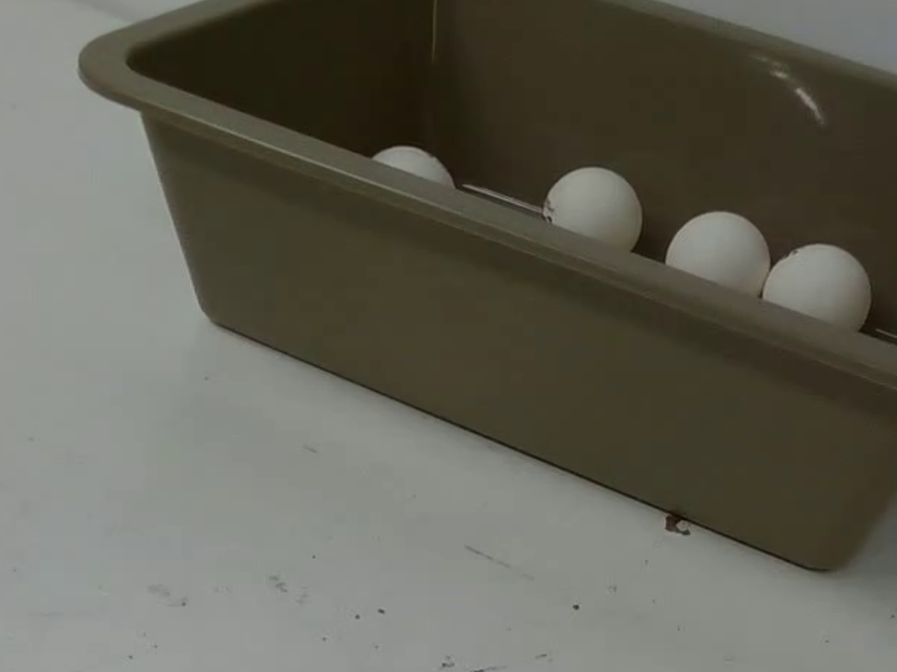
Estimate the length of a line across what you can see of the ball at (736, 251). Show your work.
Physical size ≈ 3.6 cm
Edges: (678, 231), (769, 263)
Size in the image = √((769 − 678)² + (263 − 231)²) = 96 px
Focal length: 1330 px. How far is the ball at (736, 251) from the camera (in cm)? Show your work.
Distance = focal length × physical size / size in the image = 1330 × 3.6 / 96 = 49.9 cm
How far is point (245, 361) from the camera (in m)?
0.468
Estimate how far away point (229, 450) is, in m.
0.425
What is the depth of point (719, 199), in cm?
54.7
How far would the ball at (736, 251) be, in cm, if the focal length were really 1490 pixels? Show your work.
Distance = focal length × physical size / size in the image = 1490 × 3.6 / 96 = 55.9 cm
